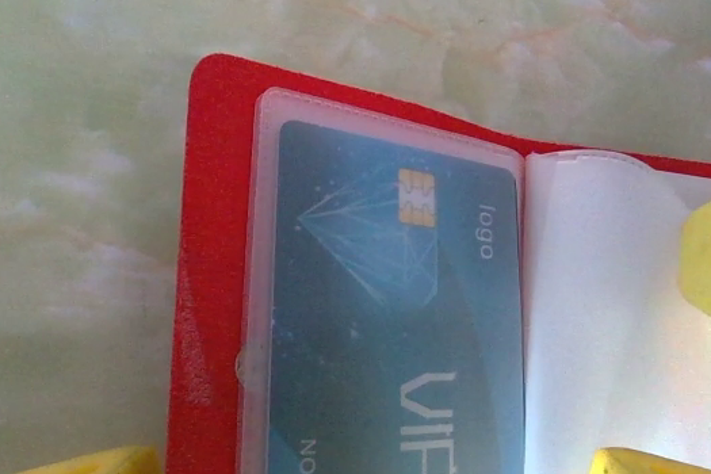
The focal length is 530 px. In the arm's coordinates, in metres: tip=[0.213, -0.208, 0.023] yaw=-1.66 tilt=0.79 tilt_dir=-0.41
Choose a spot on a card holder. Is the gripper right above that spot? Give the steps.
Card holder: at (211, 290)
Spot straight below the gripper: (373, 442)
Offset right in the picture ≈ -0.030 m
Offset up in the picture ≈ 0.024 m
Picture right, in the arm's axes = (cos(yaw), sin(yaw)) = (cos(-1.66), sin(-1.66)) = (-0.089, -0.996)
Picture up, in the arm's axes = (-sin(yaw), cos(yaw)) = (0.996, -0.089)
Move = offset right · picture right + offset up · picture up = -0.030 · (-0.089, -0.996) + 0.024 · (0.996, -0.089) = (0.027, 0.028) m
Target = tip + move = (0.213, -0.208) + (0.027, 0.028) = (0.240, -0.180) m
Distance to move = √(0.027² + 0.028²) = 0.039 m
Lined up (within 0.02 m)? 0.039 ≥ 0.02, so no
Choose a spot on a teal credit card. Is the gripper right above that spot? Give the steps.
Teal credit card: at (394, 358)
Spot straight below the gripper: (373, 442)
Offset right in the picture ≈ 0.003 m
Offset up in the picture ≈ 0.015 m
Picture right, in the arm's axes = (cos(yaw), sin(yaw)) = (cos(-1.66), sin(-1.66)) = (-0.089, -0.996)
Picture up, in the arm's axes = (-sin(yaw), cos(yaw)) = (0.996, -0.089)
Move = offset right · picture right + offset up · picture up = 0.003 · (-0.089, -0.996) + 0.015 · (0.996, -0.089) = (0.015, -0.004) m
Target = tip + move = (0.213, -0.208) + (0.015, -0.004) = (0.228, -0.212) m
Distance to move = √(0.015² + (-0.004)²) = 0.016 m
Lined up (within 0.02 m)? 0.016 < 0.02, so yes
